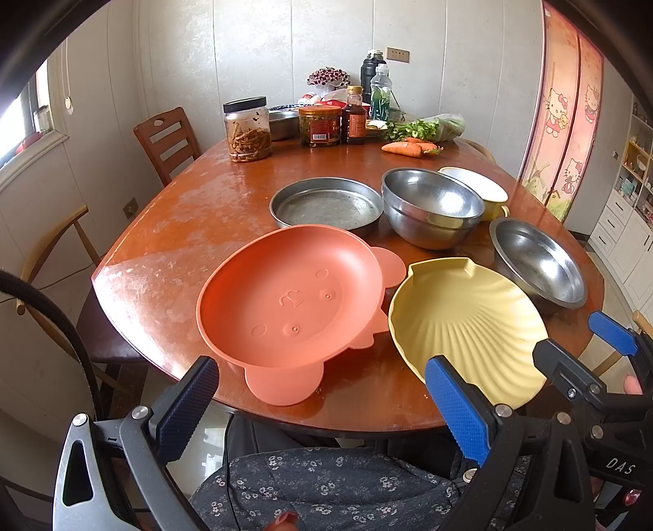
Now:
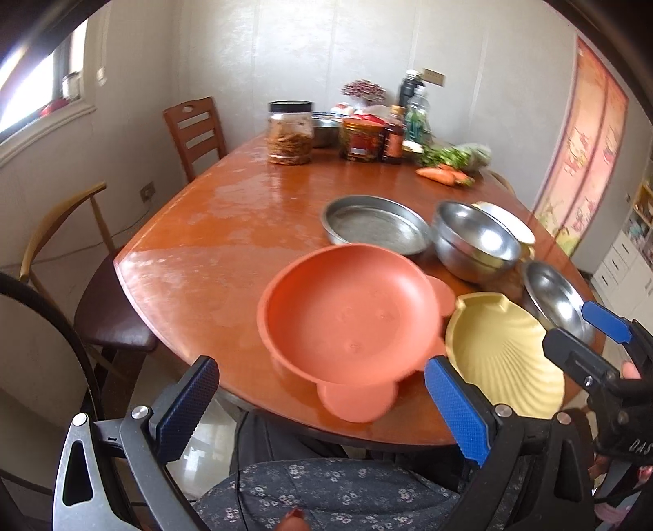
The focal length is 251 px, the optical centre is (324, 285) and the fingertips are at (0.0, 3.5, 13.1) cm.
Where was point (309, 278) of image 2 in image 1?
[249, 267]
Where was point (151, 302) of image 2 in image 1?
[120, 309]
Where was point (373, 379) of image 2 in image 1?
[306, 360]
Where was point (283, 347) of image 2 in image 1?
[215, 337]
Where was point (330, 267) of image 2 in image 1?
[271, 253]
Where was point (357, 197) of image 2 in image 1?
[308, 181]
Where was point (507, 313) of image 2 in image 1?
[475, 277]
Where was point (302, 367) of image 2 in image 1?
[233, 354]
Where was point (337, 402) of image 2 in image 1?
[260, 386]
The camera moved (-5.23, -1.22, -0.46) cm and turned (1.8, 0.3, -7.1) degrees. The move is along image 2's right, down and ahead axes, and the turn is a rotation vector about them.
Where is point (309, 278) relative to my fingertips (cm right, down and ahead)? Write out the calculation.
Match in image 1: (249, 267)
Lens distortion: small
Without the rotation = (249, 267) rotated by (-1.8, -0.3, 7.1) degrees = (250, 266)
Disparity in x = 250 - 309 = -59 px
Pixels from centre = 250 - 324 = -74 px
Depth = (focal length · move right - pixels from centre · move ahead) / disparity = (251 · (-5.23) - (-74) · (-0.46)) / (-59) = (-1312.73 - 34.04) / (-59) = -1346.77 / (-59) = 22.8 cm
Right of the camera = (x - centre x) · depth / focal length = (309 - 324) · 22.8 / 251 = -1.4 cm
Down from the camera = (y - centre y) · depth / focal length = (278 - 285) · 22.8 / 251 = -0.6 cm
From the fingertips = (right, down, depth) - fingertips = (-1.4, -0.6, 22.8) - (0.0, 3.5, 13.1) = (-1.4, -4.1, 9.7) cm
Would closing now pinch that exact spot? no
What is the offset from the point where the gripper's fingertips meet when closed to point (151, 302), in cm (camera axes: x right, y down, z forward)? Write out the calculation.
Match in image 1: (120, 309)
Lens distortion: too large to triangulate
Estimated depth ≈ 20.8 cm
Right of the camera ≈ -17.3 cm
Down from the camera ≈ 1.8 cm
From the fingertips = (right, down, depth) - fingertips = (-17.3, 1.8, 20.8) - (0.0, 3.5, 13.1) = (-17.3, -1.7, 7.7) cm
Would closing now pinch that exact spot? no
